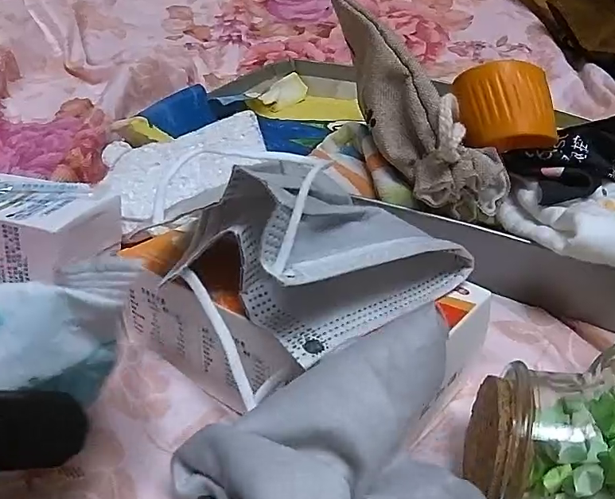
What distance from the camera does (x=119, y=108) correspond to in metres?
0.41

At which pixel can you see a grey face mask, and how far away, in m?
(330,264), 0.174 m

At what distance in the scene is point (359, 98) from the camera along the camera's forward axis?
1.029ft

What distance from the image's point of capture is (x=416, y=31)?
67.0cm

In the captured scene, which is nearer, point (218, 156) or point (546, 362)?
point (546, 362)

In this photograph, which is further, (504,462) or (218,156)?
(218,156)

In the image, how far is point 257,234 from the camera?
17.2 cm

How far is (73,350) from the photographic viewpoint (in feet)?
0.40

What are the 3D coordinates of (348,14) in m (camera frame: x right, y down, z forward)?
(0.023, -0.132, 0.309)

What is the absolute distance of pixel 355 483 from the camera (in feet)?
0.43

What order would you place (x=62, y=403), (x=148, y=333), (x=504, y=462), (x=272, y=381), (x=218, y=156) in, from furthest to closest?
(x=218, y=156) > (x=148, y=333) > (x=272, y=381) > (x=504, y=462) > (x=62, y=403)

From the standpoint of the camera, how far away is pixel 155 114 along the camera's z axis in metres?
0.37

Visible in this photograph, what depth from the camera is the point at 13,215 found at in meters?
0.24

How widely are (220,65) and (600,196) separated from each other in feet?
1.49

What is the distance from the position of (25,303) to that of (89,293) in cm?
1.5

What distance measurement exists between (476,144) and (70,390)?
0.22 metres

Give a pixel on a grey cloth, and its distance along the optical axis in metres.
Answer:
(330, 447), 0.137 metres

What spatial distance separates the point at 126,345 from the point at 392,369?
4.54 inches

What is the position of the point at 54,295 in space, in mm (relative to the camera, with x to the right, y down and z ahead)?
(-56, 8, 122)
